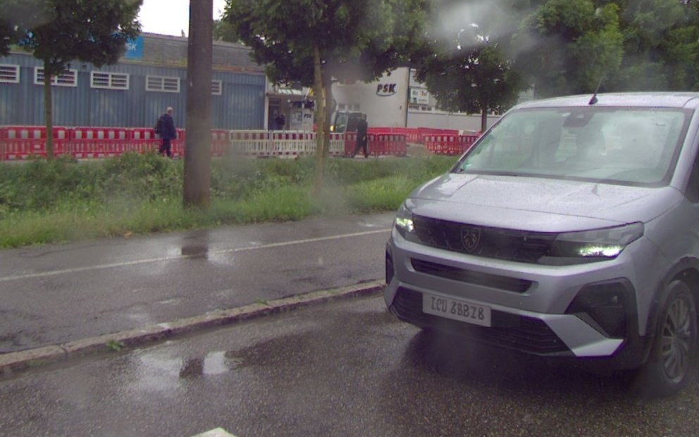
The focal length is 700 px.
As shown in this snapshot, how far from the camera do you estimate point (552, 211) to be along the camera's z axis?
4.19m

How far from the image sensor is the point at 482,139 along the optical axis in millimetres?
5707

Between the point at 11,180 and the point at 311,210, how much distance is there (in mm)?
7171

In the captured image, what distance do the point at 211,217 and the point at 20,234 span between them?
109 inches

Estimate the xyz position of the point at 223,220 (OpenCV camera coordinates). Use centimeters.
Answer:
(-180, 3, 988)

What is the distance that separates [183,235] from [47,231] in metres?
1.68

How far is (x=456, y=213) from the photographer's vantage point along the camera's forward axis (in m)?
4.56

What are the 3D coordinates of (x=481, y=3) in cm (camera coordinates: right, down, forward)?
(335, -527, 1799)

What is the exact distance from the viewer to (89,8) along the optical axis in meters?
14.9

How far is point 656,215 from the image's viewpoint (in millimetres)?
4237

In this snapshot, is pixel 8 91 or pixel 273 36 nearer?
pixel 273 36

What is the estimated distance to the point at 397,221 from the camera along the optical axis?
519cm

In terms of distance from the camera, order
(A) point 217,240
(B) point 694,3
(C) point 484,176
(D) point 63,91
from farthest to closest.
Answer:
1. (B) point 694,3
2. (D) point 63,91
3. (A) point 217,240
4. (C) point 484,176

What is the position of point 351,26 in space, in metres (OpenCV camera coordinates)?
(0.04, -3.19, 11.95)

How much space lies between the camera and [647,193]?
4366 millimetres

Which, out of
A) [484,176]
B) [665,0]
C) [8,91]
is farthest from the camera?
[665,0]

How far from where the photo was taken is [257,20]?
11549 millimetres

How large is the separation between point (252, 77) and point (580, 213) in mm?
37759

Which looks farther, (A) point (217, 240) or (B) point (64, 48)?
(B) point (64, 48)

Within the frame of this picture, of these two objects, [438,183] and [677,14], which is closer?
[438,183]

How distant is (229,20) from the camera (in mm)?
22359

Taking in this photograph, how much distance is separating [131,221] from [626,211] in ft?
20.7

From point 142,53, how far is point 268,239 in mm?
31230
